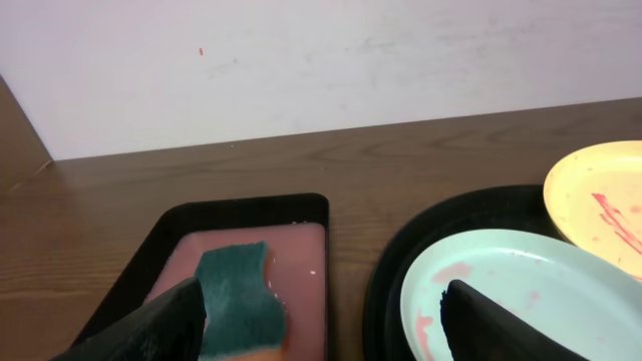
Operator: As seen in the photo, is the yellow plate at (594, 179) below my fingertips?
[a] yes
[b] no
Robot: [b]
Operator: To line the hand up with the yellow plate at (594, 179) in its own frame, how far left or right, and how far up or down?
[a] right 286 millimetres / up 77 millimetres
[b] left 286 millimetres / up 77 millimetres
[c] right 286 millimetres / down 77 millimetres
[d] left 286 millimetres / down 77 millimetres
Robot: [c]
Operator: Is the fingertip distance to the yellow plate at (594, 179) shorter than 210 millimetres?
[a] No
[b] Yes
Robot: [a]
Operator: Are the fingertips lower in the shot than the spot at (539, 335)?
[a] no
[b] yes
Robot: [a]
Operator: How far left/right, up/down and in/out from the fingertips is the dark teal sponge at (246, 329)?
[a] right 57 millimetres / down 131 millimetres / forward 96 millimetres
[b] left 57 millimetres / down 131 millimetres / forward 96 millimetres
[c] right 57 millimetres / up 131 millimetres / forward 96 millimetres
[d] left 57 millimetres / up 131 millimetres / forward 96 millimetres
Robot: [b]
